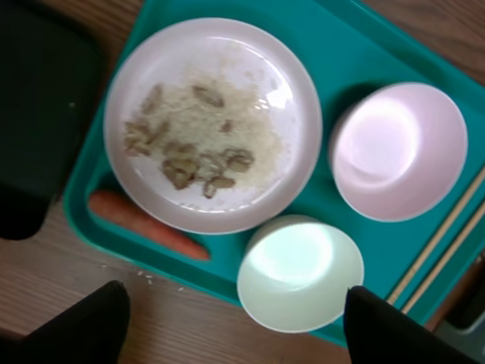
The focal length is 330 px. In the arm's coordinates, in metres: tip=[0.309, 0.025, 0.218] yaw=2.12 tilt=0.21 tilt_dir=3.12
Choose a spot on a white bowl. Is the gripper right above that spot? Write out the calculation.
White bowl: at (302, 266)
Going straight down, the gripper lands at: (210, 159)
Offset right in the image ≈ 0.097 m
Offset up in the image ≈ -0.121 m
Image right, in the arm's axes = (cos(yaw), sin(yaw)) = (cos(2.12), sin(2.12)) = (-0.522, 0.853)
Image up, in the arm's axes = (-sin(yaw), cos(yaw)) = (-0.853, -0.522)
Move = offset right · image right + offset up · image up = 0.097 · (-0.522, 0.853) + (-0.121) · (-0.853, -0.522) = (0.053, 0.146) m
Target = tip + move = (0.309, 0.025) + (0.053, 0.146) = (0.362, 0.171) m
Length of the move = √(0.053² + 0.146²) = 0.155 m
Lined up (within 0.02 m)? 0.155 ≥ 0.02, so no
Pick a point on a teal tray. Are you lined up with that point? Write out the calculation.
Teal tray: at (356, 52)
Going straight down, the gripper lands at: (210, 159)
Offset right in the image ≈ 0.133 m
Offset up in the image ≈ 0.092 m
Image right, in the arm's axes = (cos(yaw), sin(yaw)) = (cos(2.12), sin(2.12)) = (-0.522, 0.853)
Image up, in the arm's axes = (-sin(yaw), cos(yaw)) = (-0.853, -0.522)
Move = offset right · image right + offset up · image up = 0.133 · (-0.522, 0.853) + 0.092 · (-0.853, -0.522) = (-0.148, 0.065) m
Target = tip + move = (0.309, 0.025) + (-0.148, 0.065) = (0.161, 0.090) m
Length of the move = √((-0.148)² + 0.065²) = 0.162 m
Lined up (within 0.02 m)? 0.162 ≥ 0.02, so no
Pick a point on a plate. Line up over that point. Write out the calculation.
Plate: at (210, 47)
Going straight down, the gripper lands at: (210, 159)
Offset right in the image ≈ 0.001 m
Offset up in the image ≈ 0.092 m
Image right, in the arm's axes = (cos(yaw), sin(yaw)) = (cos(2.12), sin(2.12)) = (-0.522, 0.853)
Image up, in the arm's axes = (-sin(yaw), cos(yaw)) = (-0.853, -0.522)
Move = offset right · image right + offset up · image up = 0.001 · (-0.522, 0.853) + 0.092 · (-0.853, -0.522) = (-0.079, -0.047) m
Target = tip + move = (0.309, 0.025) + (-0.079, -0.047) = (0.230, -0.022) m
Length of the move = √((-0.079)² + (-0.047)²) = 0.092 m
Lined up already (within 0.02 m)? 0.092 ≥ 0.02, so no
